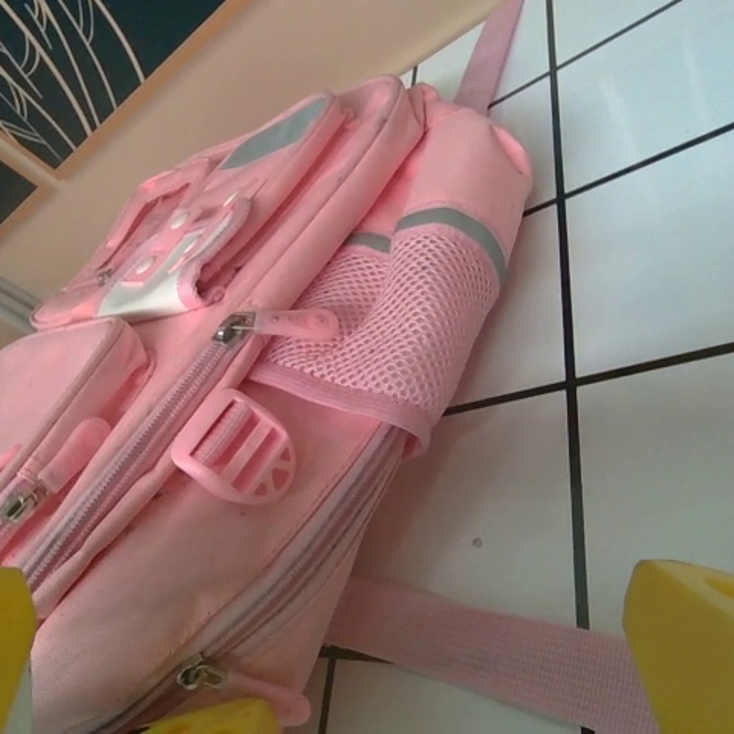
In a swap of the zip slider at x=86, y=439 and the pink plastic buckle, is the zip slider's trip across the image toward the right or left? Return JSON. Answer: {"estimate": "right"}
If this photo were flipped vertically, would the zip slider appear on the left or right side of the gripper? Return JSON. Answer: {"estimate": "left"}
